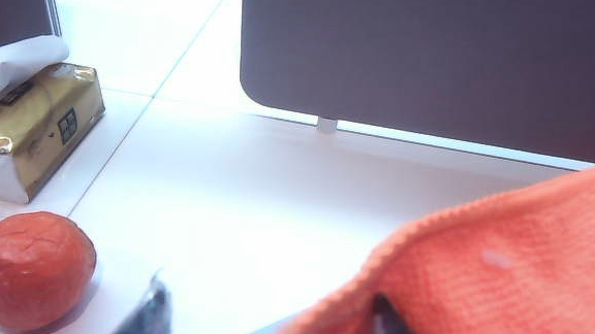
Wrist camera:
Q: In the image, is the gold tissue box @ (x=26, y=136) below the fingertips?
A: No
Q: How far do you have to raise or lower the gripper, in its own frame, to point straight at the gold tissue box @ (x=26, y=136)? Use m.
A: down by 0.114
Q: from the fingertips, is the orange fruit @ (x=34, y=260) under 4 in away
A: No
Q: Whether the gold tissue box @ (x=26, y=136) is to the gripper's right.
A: No
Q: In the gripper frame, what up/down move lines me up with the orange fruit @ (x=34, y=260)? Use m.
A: down by 0.126
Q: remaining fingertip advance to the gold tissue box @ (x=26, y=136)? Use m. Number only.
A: 0.259
